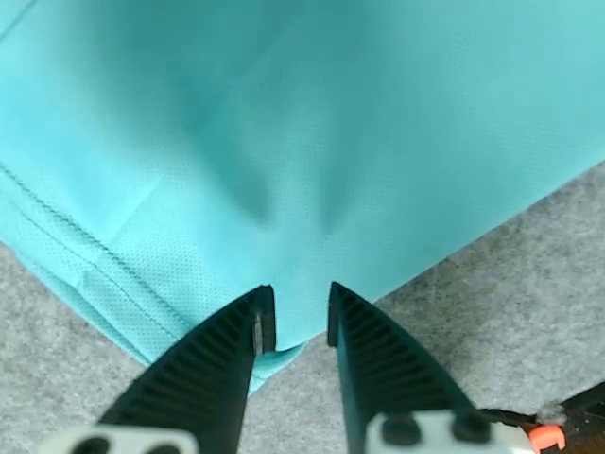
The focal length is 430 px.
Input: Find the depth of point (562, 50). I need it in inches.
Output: approx. 5.3 in
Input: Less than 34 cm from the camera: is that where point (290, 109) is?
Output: yes
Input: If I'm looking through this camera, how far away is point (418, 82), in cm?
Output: approx. 13.6 cm
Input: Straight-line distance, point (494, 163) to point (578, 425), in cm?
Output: approx. 18.0 cm
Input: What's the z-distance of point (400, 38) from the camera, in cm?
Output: approx. 12.9 cm
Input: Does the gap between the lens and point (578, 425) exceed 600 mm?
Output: no
